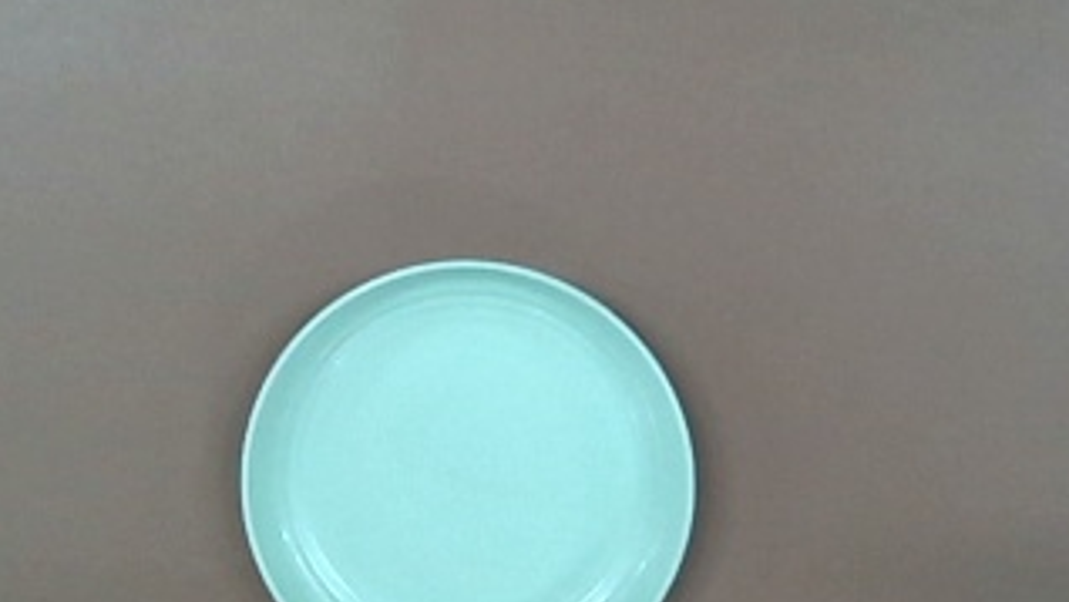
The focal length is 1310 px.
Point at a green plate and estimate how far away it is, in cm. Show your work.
Pixel: (468, 469)
Endpoints: (243, 484), (694, 484)
Size in the image = 694 - 243 = 451 px
Physical size ~ 19.8 cm
Depth = focal length * physical size / size in the image = 1310 * 19.8 / 451 = 57.5 cm
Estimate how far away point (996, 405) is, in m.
0.582
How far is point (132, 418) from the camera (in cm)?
59.8
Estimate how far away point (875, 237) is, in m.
0.575
